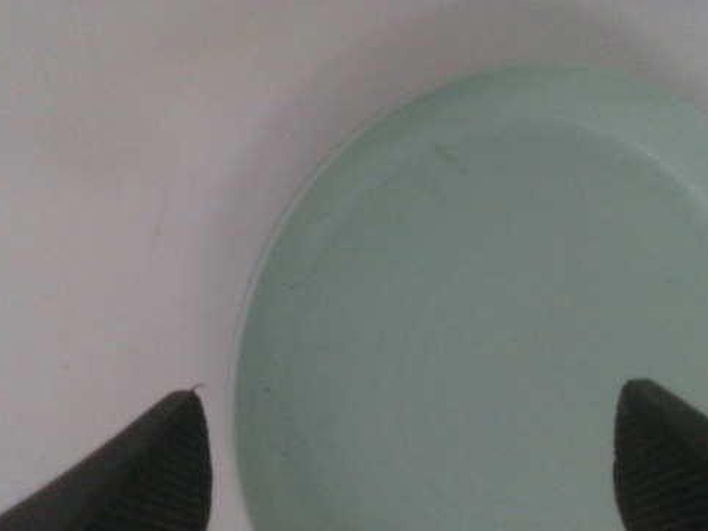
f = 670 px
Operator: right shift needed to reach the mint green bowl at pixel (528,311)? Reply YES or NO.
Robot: YES.
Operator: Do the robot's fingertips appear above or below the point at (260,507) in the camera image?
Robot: The robot's fingertips appear above the point at (260,507) in the camera image.
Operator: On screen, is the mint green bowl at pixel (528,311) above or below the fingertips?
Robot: The mint green bowl at pixel (528,311) appears above the fingertips in the photo.
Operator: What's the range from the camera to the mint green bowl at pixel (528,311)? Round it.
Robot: Its depth is about 0.21 metres.
